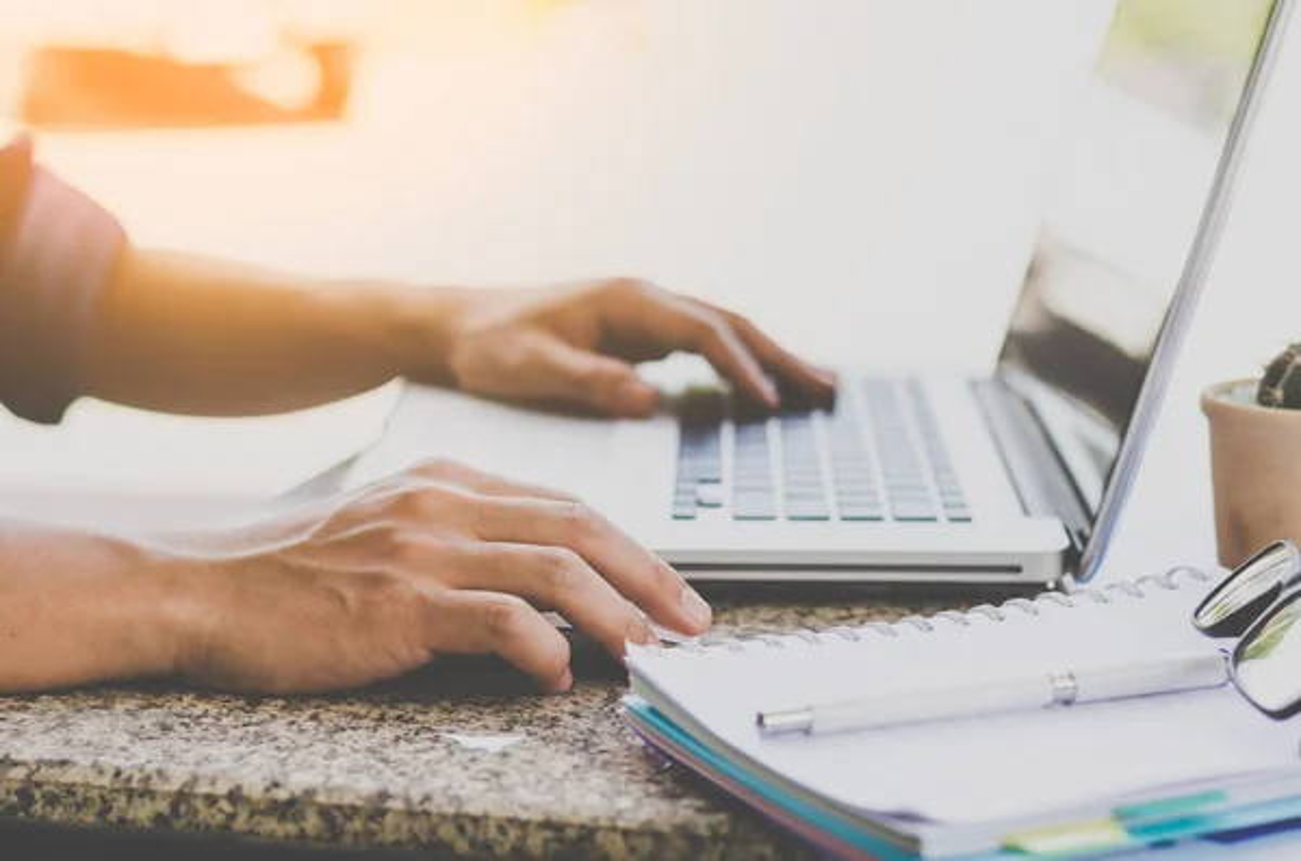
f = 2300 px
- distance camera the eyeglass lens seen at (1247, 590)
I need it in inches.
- The depth is 26 in.
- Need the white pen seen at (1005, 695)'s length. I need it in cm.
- It's 13 cm long.
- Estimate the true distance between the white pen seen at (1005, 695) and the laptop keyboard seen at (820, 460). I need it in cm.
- They're about 28 cm apart.
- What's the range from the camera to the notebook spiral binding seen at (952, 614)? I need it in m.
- Roughly 0.69 m from the viewpoint.
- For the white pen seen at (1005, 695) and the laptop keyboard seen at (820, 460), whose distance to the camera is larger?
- the laptop keyboard
